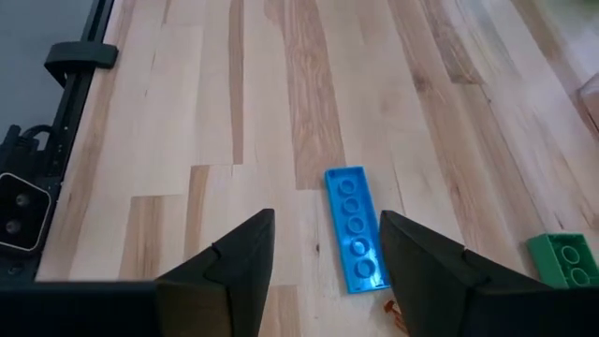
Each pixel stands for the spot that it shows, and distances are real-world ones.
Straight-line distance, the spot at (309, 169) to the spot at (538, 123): 25.0 cm.
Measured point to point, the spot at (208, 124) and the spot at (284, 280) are 15.3 cm apart.
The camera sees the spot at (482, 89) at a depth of 32.7 cm.
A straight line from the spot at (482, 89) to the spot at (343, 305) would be 27.2 cm long.
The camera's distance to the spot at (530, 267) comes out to 24.2 cm.
